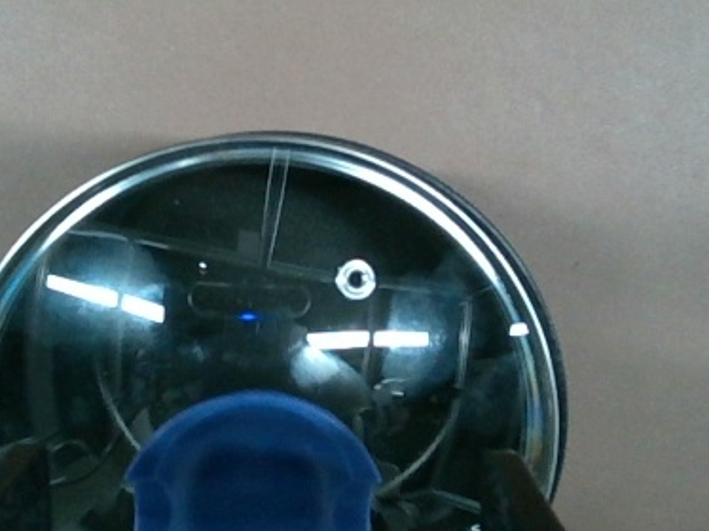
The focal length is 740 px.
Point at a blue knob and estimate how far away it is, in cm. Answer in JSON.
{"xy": [249, 520], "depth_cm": 16.6}
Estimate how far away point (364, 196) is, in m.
0.212
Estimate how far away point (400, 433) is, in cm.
23.7
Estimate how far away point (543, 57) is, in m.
0.279
